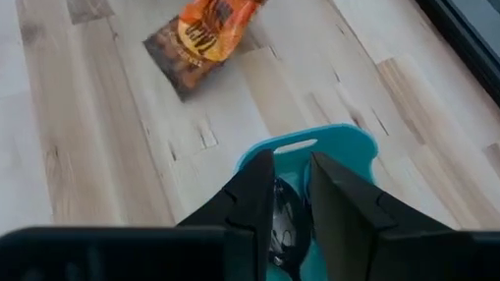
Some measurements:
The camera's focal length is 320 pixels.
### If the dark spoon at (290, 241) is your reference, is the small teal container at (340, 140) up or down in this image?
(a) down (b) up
b

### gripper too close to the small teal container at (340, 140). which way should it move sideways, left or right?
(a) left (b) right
a

